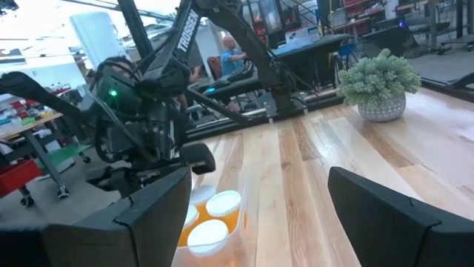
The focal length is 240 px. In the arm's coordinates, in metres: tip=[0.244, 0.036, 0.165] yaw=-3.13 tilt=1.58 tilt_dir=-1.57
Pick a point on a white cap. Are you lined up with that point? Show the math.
White cap: at (209, 233)
Where the gripper would land, going straight down: below the image
Gap right in the image ≈ -0.074 m
Gap up in the image ≈ 0.111 m
Image right, in the arm's axes = (cos(yaw), sin(yaw)) = (cos(-3.13), sin(-3.13)) = (-1.000, -0.012)
Image up, in the arm's axes = (-sin(yaw), cos(yaw)) = (0.012, -1.000)
Move = gap right * image right + gap up * image up = -0.074 * (-1.000, -0.012) + 0.111 * (0.012, -1.000) = (0.075, -0.110) m
New position = tip + move = (0.244, 0.036) + (0.075, -0.110) = (0.319, -0.074) m
Distance to move = sqrt(0.075^2 + (-0.110)^2) = 0.133 m
Lined up (within 0.02 m)? 0.133 >= 0.02, so no
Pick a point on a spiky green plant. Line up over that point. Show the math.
Spiky green plant: at (382, 77)
Where the gripper would land, going straight down: below the image
Gap right in the image ≈ 0.255 m
Gap up in the image ≈ 0.365 m
Image right, in the arm's axes = (cos(yaw), sin(yaw)) = (cos(-3.13), sin(-3.13)) = (-1.000, -0.012)
Image up, in the arm's axes = (-sin(yaw), cos(yaw)) = (0.012, -1.000)
Move = gap right * image right + gap up * image up = 0.255 * (-1.000, -0.012) + 0.365 * (0.012, -1.000) = (-0.251, -0.368) m
New position = tip + move = (0.244, 0.036) + (-0.251, -0.368) = (-0.007, -0.332) m
Distance to move = sqrt((-0.251)^2 + (-0.368)^2) = 0.445 m
Already lined up (within 0.02 m)? 0.445 >= 0.02, so no
